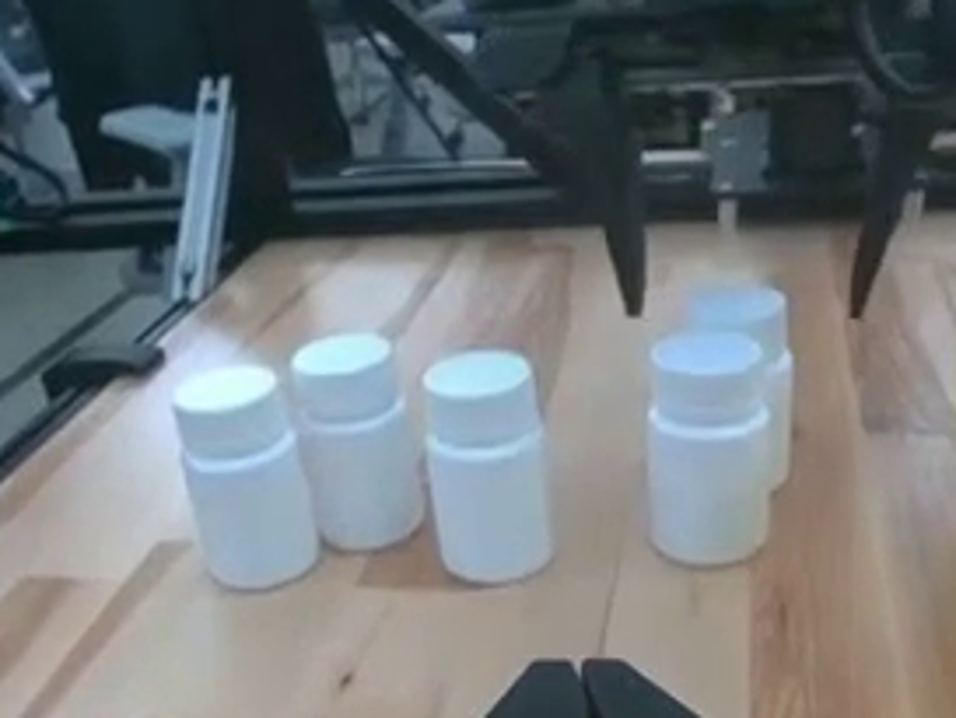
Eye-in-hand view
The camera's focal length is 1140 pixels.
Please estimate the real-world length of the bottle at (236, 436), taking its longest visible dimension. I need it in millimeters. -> I'd put the bottle at (236, 436) at 77 millimeters.
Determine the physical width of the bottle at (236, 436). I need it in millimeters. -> Roughly 37 millimeters.
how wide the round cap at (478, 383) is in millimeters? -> Probably around 33 millimeters.
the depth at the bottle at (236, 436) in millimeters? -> Its depth is about 371 millimeters.
